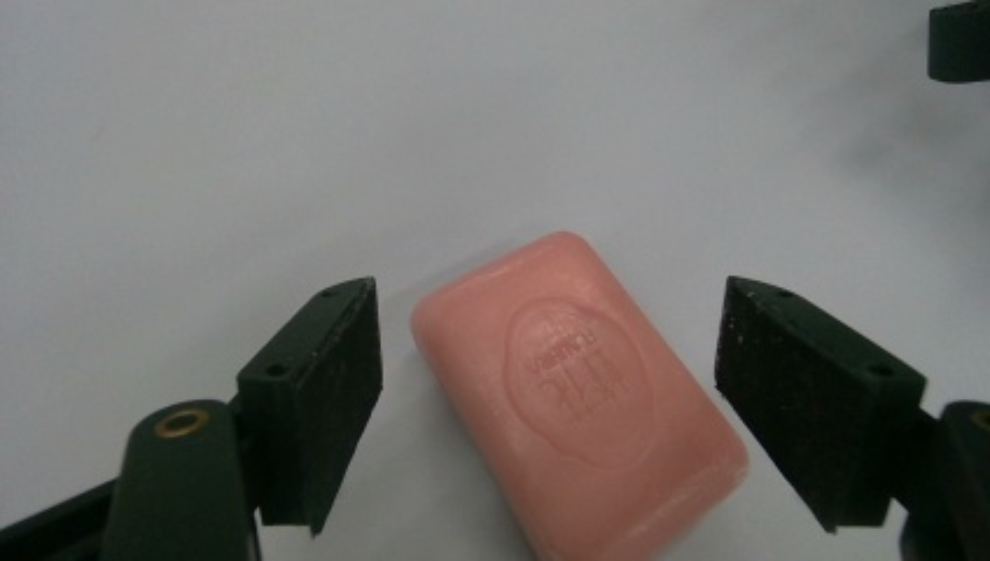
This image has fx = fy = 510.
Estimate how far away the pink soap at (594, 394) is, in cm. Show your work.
Actual size ≈ 5.0 cm
Opposite edges: (487, 456), (671, 351)
Size in the image = √((671 - 487)² + (456 - 351)²) = 212 px
Depth = focal length × actual size / size in the image = 510 × 5.0 / 212 = 12.0 cm
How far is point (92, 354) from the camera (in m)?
0.142
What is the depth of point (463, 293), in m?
0.126
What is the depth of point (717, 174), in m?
0.181
